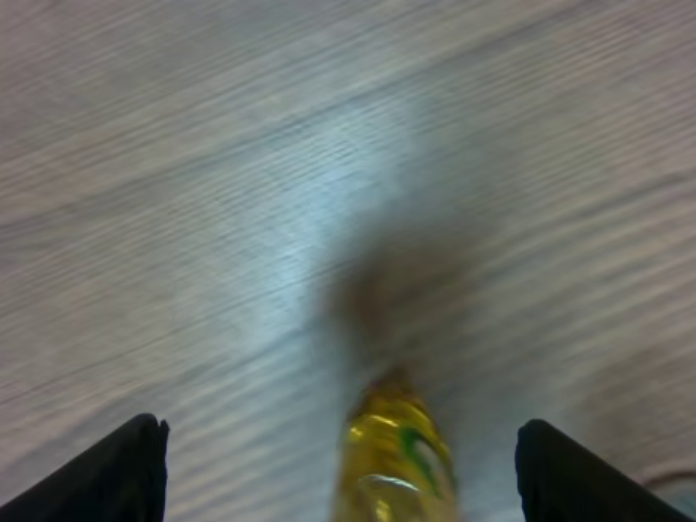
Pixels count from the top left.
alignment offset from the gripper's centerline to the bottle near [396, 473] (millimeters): right by 15, down by 69
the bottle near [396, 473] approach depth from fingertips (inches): 2.2
